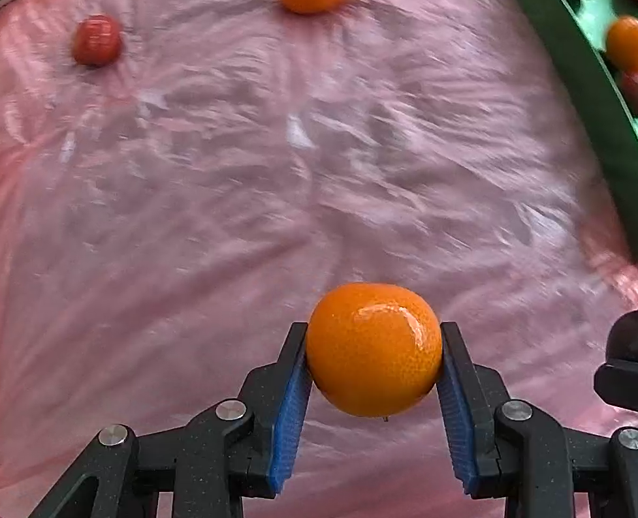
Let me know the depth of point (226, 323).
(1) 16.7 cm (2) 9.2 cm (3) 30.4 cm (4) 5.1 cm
(1)
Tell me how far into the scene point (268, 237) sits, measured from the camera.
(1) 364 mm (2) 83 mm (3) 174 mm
(3)
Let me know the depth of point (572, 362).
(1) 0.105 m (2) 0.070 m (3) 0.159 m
(3)
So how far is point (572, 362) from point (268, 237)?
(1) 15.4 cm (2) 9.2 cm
(1)
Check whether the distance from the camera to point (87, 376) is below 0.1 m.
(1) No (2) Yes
(1)
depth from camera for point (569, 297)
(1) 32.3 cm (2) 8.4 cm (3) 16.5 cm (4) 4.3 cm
(3)
